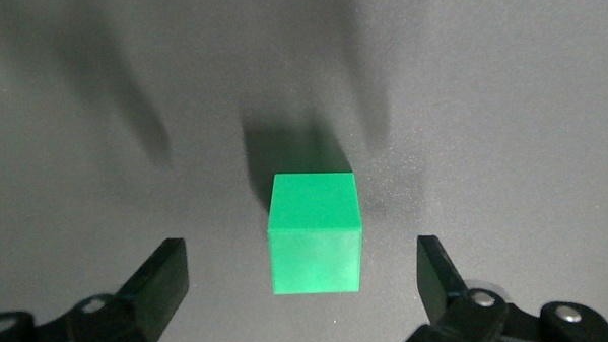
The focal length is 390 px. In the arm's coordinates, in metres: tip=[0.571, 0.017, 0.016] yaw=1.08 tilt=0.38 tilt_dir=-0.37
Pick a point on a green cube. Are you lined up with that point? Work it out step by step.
Green cube: at (314, 233)
Going straight down, the gripper lands at: (303, 262)
Error right in the picture ≈ 0.005 m
Error up in the picture ≈ 0.027 m
Picture right, in the arm's axes = (cos(yaw), sin(yaw)) = (cos(1.08), sin(1.08)) = (0.471, 0.882)
Picture up, in the arm's axes = (-sin(yaw), cos(yaw)) = (-0.882, 0.471)
Move = error right × picture right + error up × picture up = 0.005 × (0.471, 0.882) + 0.027 × (-0.882, 0.471) = (-0.021, 0.017) m
Target = tip + move = (0.571, 0.017) + (-0.021, 0.017) = (0.550, 0.034) m
Length of the move = √((-0.021)² + 0.017²) = 0.027 m
Lined up (within 0.02 m)? 0.027 ≥ 0.02, so no
